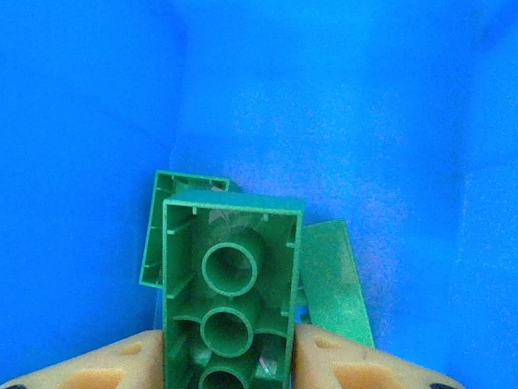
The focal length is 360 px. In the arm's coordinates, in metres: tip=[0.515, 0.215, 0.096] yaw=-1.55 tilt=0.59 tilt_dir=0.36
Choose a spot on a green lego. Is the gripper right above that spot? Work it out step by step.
Green lego: pixel (232, 244)
Spot straight below the gripper: (227, 346)
Error right in the image ~ 0.005 m
Error up in the image ~ 0.026 m
Image right, in the arm's axes = (cos(yaw), sin(yaw)) = (cos(-1.55), sin(-1.55)) = (0.021, -1.000)
Image up, in the arm's axes = (-sin(yaw), cos(yaw)) = (1.000, 0.021)
Move = error right * image right + error up * image up = 0.005 * (0.021, -1.000) + 0.026 * (1.000, 0.021) = (0.026, -0.004) m
New position = tip + move = (0.515, 0.215) + (0.026, -0.004) = (0.541, 0.211) m
Distance to move = sqrt(0.026**2 + (-0.004)**2) = 0.026 m
Lined up (within 0.02 m)? 0.026 >= 0.02, so no
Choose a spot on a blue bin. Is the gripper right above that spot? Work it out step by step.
Blue bin: pixel (365, 103)
Spot straight below the gripper: (227, 346)
Error right in the image ~ 0.048 m
Error up in the image ~ 0.086 m
Image right, in the arm's axes = (cos(yaw), sin(yaw)) = (cos(-1.55), sin(-1.55)) = (0.021, -1.000)
Image up, in the arm's axes = (-sin(yaw), cos(yaw)) = (1.000, 0.021)
Move = error right * image right + error up * image up = 0.048 * (0.021, -1.000) + 0.086 * (1.000, 0.021) = (0.087, -0.046) m
New position = tip + move = (0.515, 0.215) + (0.087, -0.046) = (0.602, 0.169) m
Distance to move = sqrt(0.087**2 + (-0.046)**2) = 0.098 m
Lined up (within 0.02 m)? 0.098 >= 0.02, so no
